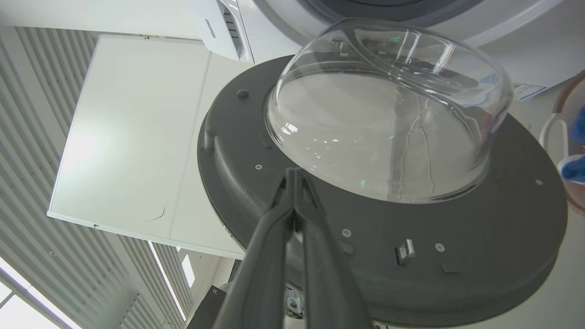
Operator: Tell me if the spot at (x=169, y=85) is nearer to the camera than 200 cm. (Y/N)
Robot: Y.
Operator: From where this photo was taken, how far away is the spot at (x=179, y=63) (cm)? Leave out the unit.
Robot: 107.3
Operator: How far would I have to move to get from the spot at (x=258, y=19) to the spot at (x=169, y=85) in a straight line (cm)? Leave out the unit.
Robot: 82.7
